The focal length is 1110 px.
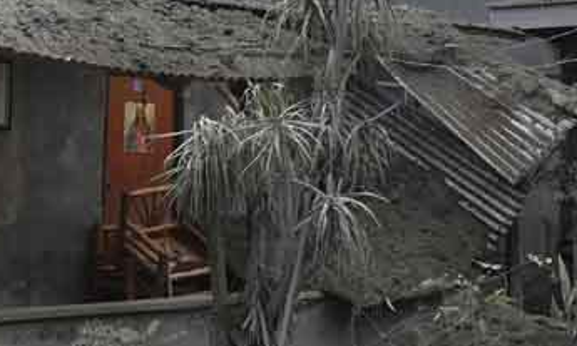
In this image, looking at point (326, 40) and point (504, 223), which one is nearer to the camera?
point (326, 40)

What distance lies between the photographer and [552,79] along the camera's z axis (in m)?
11.5

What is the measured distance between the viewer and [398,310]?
29.0 feet

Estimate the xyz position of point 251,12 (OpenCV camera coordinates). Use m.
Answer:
(-0.30, -1.31, 9.06)

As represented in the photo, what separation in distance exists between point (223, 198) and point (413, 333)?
2.42 meters

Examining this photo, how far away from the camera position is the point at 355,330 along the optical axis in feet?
28.1

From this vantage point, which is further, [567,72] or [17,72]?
[567,72]

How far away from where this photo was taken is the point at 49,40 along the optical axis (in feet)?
21.5

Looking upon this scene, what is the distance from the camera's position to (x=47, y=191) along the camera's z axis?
9252 millimetres

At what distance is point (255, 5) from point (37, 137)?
2.12 metres

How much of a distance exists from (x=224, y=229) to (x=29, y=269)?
9.09 ft

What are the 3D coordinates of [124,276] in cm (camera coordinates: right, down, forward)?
(-140, 89, 949)

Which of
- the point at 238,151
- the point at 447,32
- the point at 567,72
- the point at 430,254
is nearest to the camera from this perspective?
the point at 238,151

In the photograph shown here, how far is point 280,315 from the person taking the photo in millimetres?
6774

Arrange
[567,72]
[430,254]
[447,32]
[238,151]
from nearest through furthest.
[238,151], [430,254], [447,32], [567,72]

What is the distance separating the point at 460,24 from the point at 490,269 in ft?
10.1

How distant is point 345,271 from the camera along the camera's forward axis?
25.4 feet

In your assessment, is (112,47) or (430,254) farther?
(430,254)

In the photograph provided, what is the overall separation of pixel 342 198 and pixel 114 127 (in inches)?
160

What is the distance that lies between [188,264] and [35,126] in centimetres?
178

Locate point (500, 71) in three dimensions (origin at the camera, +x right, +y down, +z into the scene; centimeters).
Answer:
(193, -93, 1035)

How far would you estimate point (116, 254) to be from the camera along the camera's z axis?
955 centimetres

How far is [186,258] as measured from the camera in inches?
380
